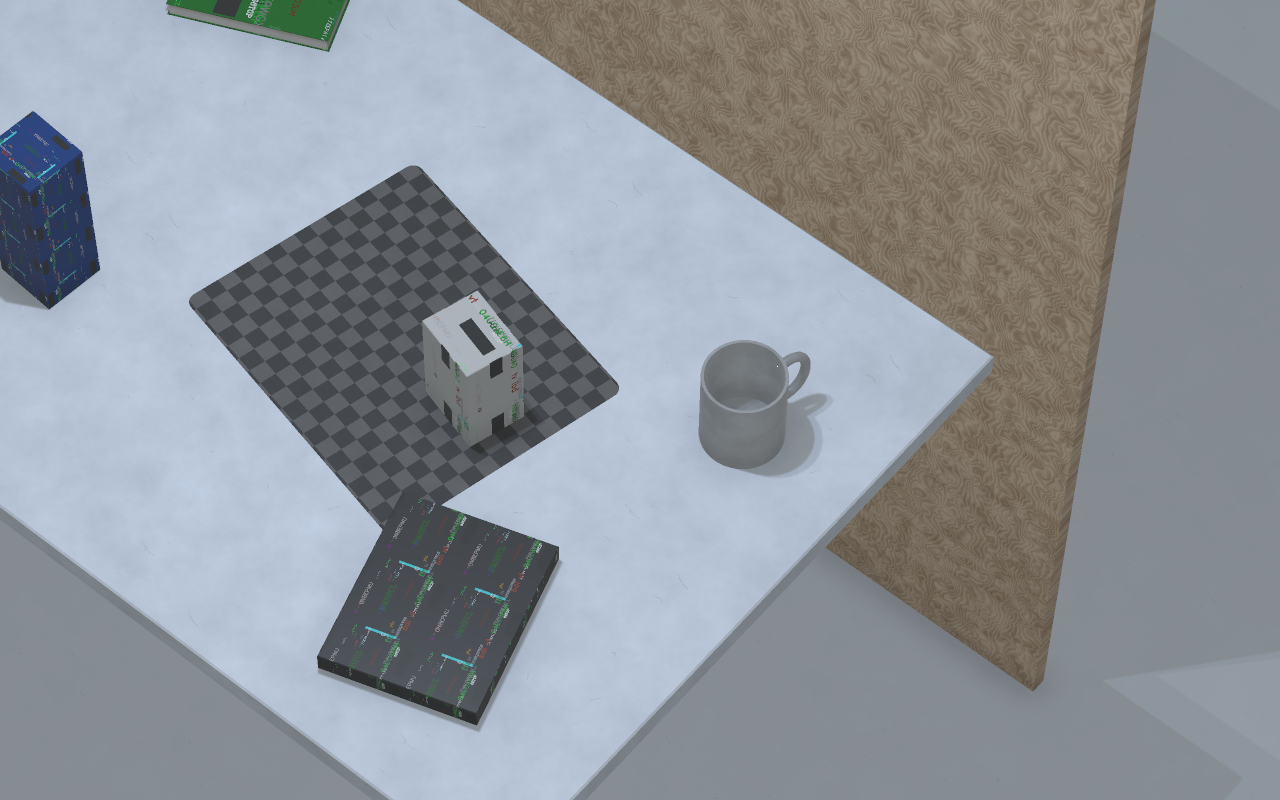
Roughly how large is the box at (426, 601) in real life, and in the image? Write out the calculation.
True size ≈ 16.5 cm
Edges: (362, 570), (515, 645)
Size in the image = sqrt((515 - 362)^2 + (645 - 570)^2) = 170 px
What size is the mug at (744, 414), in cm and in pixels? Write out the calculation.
True size ≈ 12.4 cm
Edges: (732, 467), (762, 343)
Size in the image = sqrt((762 - 732)^2 + (467 - 343)^2) = 128 px
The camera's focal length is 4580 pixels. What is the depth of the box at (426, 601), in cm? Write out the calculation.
Distance from the camera = focal length * true size / size in the image = 4580 * 16.5 / 170 = 444.5 cm
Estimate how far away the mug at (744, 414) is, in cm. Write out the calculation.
Distance from the camera = focal length * true size / size in the image = 4580 * 12.4 / 128 = 443.7 cm
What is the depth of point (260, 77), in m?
4.655
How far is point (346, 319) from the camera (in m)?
4.491
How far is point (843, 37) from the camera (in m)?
4.598
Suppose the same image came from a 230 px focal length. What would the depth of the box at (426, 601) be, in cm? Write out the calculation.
Distance from the camera = focal length * true size / size in the image = 230 * 16.5 / 170 = 22.3 cm
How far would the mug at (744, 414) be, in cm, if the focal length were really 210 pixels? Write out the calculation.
Distance from the camera = focal length * true size / size in the image = 210 * 12.4 / 128 = 20.3 cm
